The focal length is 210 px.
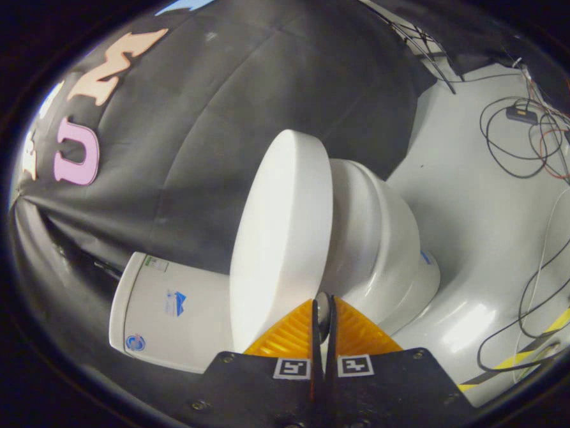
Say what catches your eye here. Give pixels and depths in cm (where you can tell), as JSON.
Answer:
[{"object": "tank", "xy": [169, 310], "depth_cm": 45.0}, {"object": "white toilet lid", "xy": [281, 240]}, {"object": "black cloth wall", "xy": [195, 144], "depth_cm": 36.6}, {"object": "pale grey floor", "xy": [481, 240], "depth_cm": 23.4}]

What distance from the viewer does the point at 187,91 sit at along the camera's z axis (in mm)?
302

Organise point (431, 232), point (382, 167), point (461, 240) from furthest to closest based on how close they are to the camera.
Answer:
point (382, 167) → point (431, 232) → point (461, 240)

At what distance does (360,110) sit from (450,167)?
251 millimetres

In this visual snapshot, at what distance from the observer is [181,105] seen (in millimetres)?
316

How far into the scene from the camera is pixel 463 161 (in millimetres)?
318

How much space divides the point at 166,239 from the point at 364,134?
595 millimetres

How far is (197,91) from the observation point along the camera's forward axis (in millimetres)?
307

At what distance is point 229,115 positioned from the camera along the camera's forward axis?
348mm

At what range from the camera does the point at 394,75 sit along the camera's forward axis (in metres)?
0.394

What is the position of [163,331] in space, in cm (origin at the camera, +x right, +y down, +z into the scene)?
(-32.9, 32.6, 38.4)

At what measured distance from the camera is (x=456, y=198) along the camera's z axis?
12.33 inches

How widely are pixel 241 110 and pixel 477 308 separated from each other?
22.33 inches

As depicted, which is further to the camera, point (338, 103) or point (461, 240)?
point (338, 103)

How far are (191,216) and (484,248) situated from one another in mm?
602

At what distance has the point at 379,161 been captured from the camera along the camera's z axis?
48.0 cm

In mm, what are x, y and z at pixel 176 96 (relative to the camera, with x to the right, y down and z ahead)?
(-223, -257, 302)

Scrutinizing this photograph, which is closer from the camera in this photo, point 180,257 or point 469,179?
point 469,179
